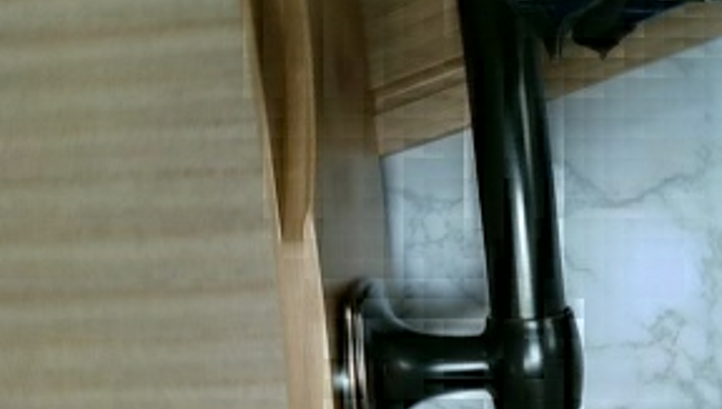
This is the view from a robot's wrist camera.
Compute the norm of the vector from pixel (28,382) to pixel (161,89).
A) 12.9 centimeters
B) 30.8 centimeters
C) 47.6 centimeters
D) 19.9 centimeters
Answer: A
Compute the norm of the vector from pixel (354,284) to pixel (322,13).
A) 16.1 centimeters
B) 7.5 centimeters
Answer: B
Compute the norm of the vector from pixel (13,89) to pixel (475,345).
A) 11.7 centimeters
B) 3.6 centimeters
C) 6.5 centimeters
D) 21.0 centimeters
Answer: D
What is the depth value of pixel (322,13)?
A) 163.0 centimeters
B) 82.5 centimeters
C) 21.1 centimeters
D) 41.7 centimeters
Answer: C
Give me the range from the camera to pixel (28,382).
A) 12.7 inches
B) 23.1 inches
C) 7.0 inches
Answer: A
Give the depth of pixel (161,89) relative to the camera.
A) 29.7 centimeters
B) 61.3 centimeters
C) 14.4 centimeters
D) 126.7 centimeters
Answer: A
